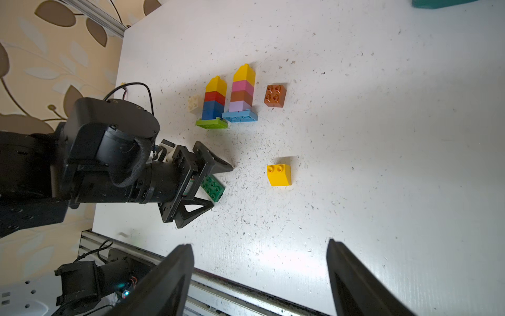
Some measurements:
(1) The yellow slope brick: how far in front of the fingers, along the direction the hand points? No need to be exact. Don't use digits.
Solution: Seventeen centimetres.
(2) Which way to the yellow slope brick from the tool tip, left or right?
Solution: Right.
